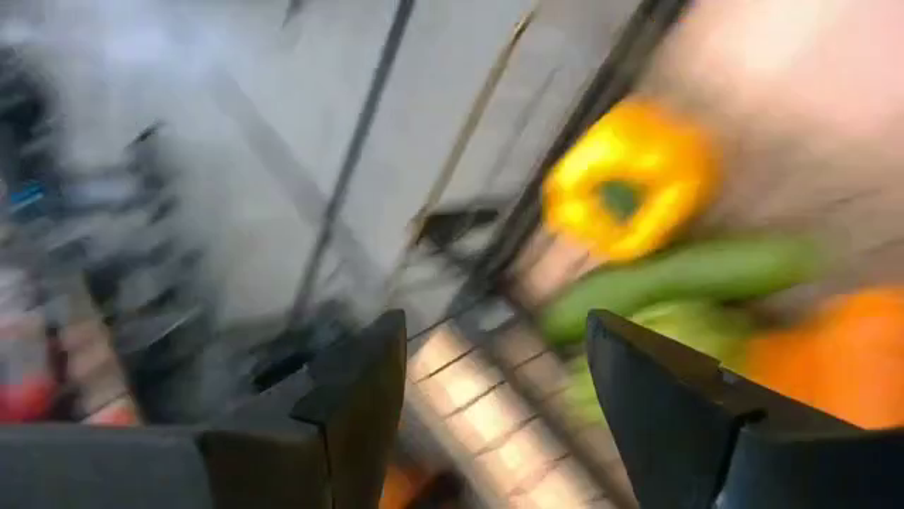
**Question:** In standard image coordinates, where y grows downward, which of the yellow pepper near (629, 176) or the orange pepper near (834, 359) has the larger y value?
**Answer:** the orange pepper

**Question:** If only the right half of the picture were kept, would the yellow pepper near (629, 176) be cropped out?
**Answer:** no

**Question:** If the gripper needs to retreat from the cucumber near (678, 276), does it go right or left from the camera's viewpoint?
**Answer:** left

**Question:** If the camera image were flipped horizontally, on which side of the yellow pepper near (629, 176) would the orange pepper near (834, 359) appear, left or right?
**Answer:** left

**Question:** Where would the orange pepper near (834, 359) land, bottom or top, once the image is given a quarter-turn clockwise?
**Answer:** bottom

